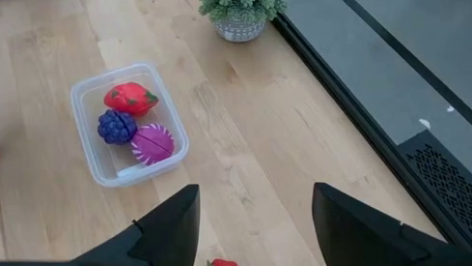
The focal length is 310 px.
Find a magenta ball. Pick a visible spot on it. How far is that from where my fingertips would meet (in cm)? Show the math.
Where the fingertips would meet: at (255, 197), depth ≈ 10.9 cm
Magenta ball: at (152, 141), depth ≈ 39.4 cm
Ahead = object depth - fingertip depth = 39.4 - 10.9 = 28.5 cm
Right of the fingertips ≈ -10.3 cm
Down from the fingertips ≈ -2.1 cm
Total distance = √(ahead² + right² + down²) = √(28.5² + (-10.3)² + (-2.1)²) = 30.4 cm
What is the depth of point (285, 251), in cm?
37.4
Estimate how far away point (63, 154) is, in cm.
43.5
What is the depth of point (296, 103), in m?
0.481
